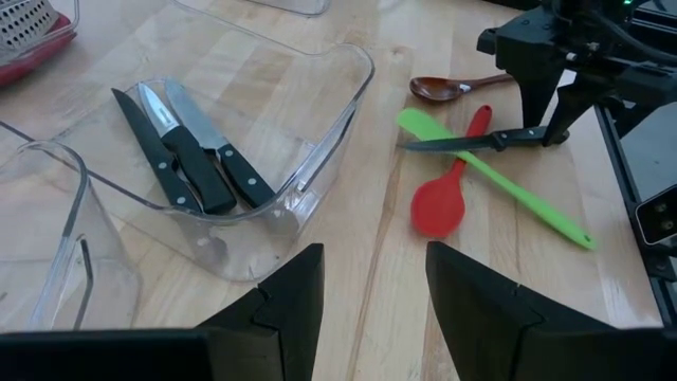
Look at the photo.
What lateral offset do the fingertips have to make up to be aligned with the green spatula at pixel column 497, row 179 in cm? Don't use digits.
right by thirteen centimetres
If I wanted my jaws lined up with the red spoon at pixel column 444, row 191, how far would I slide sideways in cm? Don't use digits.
right by seven centimetres
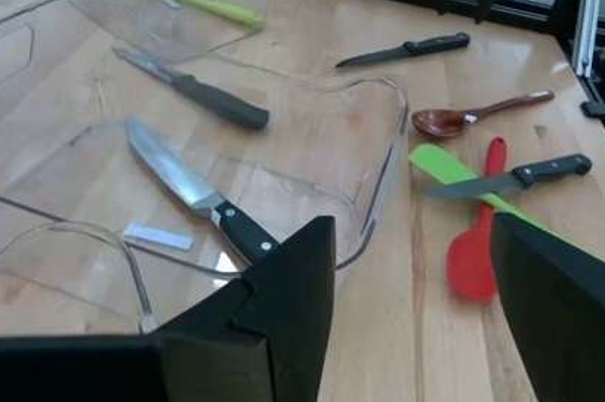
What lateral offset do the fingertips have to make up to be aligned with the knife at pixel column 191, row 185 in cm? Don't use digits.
left by thirteen centimetres
